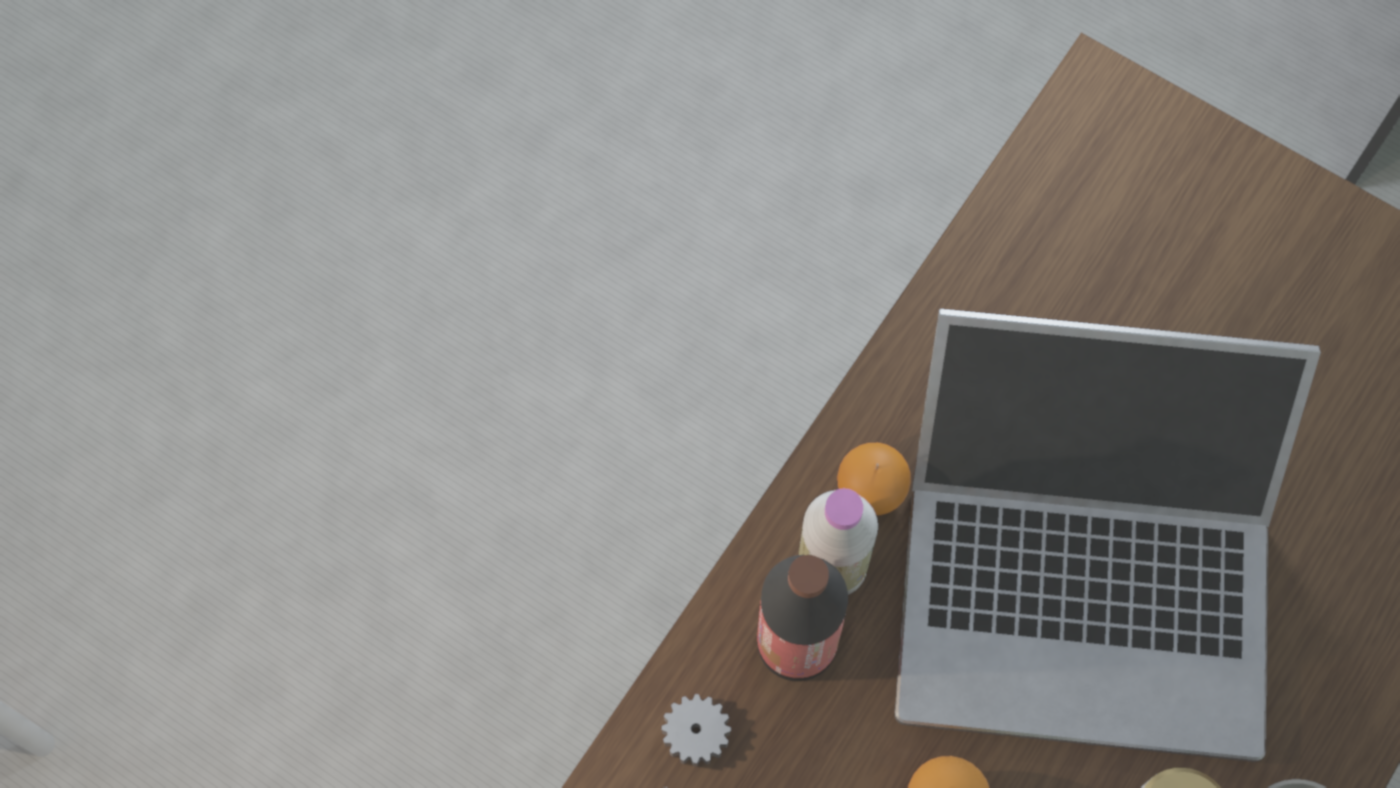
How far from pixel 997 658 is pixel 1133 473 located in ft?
0.638

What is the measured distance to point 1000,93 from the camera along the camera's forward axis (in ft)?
8.719

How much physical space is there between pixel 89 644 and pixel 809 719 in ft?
3.450

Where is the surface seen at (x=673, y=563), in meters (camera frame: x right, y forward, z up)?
(-0.031, 2.439, -0.200)

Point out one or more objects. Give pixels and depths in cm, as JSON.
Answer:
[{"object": "bottle", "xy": [801, 617], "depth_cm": 158.1}, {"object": "gear", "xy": [701, 740], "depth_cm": 170.4}]

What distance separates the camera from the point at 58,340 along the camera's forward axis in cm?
254.2

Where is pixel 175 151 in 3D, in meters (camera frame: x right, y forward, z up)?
(-0.667, 2.632, 0.308)

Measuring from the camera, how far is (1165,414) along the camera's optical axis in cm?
170.8

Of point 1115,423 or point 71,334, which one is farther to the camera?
point 71,334

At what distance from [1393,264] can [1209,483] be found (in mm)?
300

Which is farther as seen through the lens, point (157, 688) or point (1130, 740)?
point (157, 688)

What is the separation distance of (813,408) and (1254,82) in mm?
728

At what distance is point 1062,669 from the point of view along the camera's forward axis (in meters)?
1.728

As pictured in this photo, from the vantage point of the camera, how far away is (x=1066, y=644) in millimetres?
1736

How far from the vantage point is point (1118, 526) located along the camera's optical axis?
1771mm

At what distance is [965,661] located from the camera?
1731mm

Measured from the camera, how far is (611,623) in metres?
2.414

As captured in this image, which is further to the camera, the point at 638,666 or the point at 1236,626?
the point at 638,666
